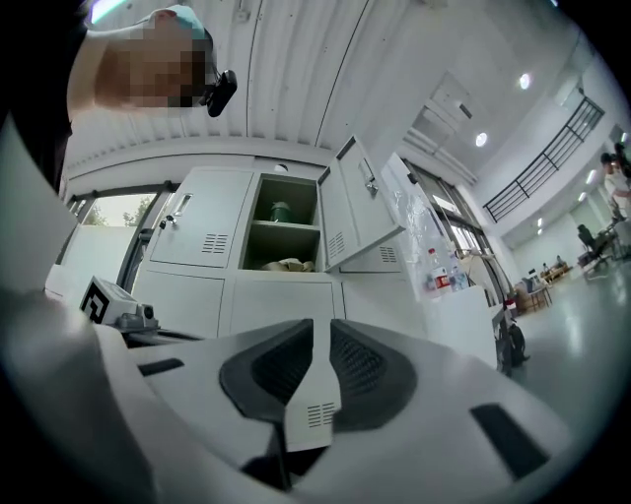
The range from the camera to pixel column 447, row 182 is 148.5 inches.
Along the camera's viewing axis, pixel column 385, row 137 is 44.8 inches out.
Measured from the camera, pixel column 392, row 306 is 17.2 inches away.
Comparing pixel column 237, row 311 with pixel column 389, row 363, the object at greater depth is pixel column 237, row 311.
The Euclidean distance from pixel column 455, row 259 to pixel column 237, row 311 measures 39.4 inches.
The actual distance between pixel column 389, row 363 and pixel column 354, row 123 is close to 72.1 inches.
